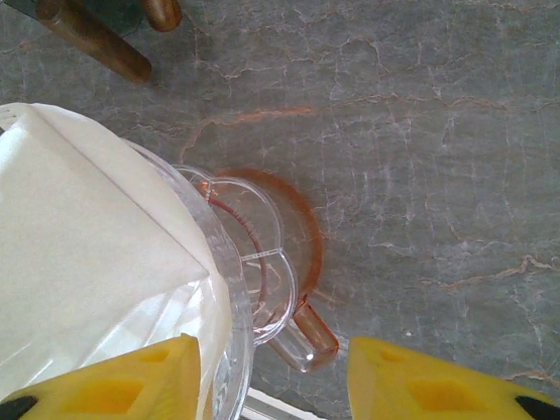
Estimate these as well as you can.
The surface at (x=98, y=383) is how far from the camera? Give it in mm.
70 millimetres
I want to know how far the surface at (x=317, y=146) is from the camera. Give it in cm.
25.3 centimetres
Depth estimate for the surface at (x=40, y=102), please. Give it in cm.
30.5 centimetres
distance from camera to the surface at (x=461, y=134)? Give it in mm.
232 millimetres
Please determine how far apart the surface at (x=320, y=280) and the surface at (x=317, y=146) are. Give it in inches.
3.4 inches
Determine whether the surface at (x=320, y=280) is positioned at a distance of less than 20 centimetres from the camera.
no
